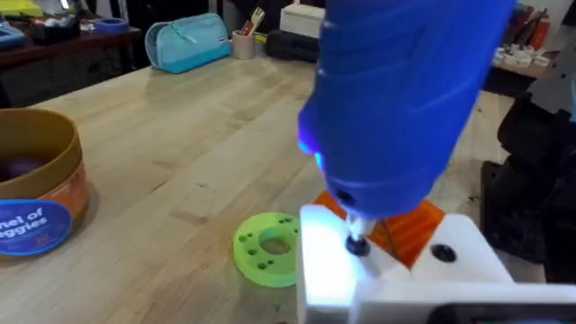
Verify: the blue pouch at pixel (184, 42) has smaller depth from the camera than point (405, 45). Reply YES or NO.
NO
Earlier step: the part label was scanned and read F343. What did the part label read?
The part label read F343.
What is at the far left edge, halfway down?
A round container
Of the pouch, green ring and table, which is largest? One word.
Table
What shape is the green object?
A round ring
